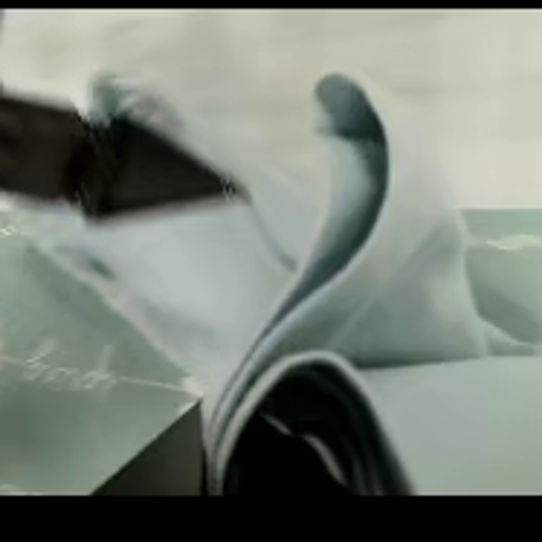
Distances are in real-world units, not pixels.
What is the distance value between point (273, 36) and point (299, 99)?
53mm

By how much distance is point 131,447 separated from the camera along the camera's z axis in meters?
0.50

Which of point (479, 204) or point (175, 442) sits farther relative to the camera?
point (479, 204)

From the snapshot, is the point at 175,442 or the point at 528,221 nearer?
the point at 175,442

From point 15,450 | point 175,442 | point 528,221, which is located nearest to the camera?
point 175,442

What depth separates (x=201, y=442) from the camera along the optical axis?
159 millimetres

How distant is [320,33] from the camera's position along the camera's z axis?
0.46m

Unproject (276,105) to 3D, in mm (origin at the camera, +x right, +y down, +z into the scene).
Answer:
(4, -116, 473)

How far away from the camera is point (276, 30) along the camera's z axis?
0.48m

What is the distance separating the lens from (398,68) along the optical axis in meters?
0.44

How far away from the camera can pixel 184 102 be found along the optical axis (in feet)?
1.66

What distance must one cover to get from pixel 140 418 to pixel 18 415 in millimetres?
130

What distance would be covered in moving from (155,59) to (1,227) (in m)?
0.21

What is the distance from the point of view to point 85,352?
0.53 metres

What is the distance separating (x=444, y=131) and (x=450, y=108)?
0.01 metres

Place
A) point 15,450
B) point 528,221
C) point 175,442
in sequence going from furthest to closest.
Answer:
point 15,450, point 528,221, point 175,442

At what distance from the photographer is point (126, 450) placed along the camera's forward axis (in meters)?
0.50

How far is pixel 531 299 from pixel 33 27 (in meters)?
0.47

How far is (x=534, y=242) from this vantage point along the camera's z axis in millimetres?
394

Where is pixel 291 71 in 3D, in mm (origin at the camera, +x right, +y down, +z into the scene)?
(14, -140, 471)

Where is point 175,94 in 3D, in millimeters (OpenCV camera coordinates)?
(-74, -136, 511)

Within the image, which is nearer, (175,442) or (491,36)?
(175,442)

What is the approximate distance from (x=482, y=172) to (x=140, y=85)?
27.2 centimetres
